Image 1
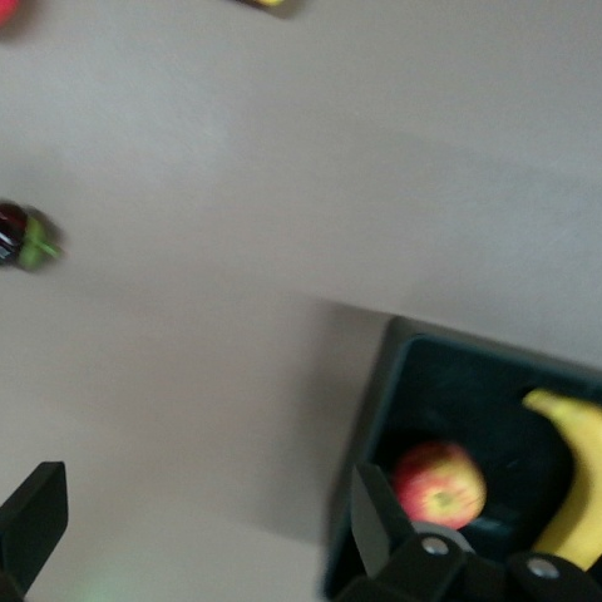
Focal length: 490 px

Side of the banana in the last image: right.
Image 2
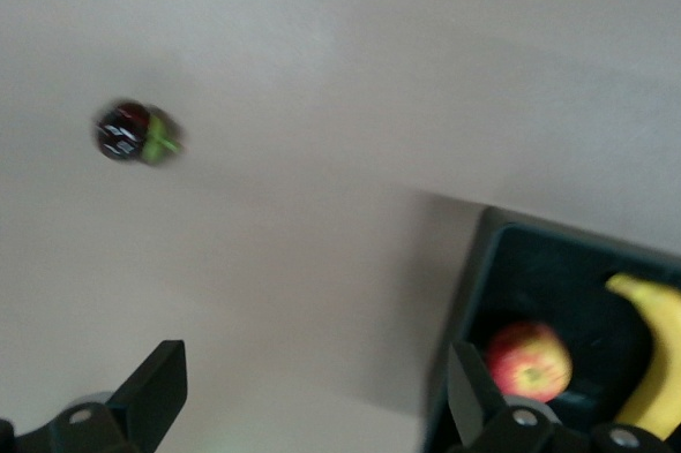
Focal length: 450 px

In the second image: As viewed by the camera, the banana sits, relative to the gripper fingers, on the right.
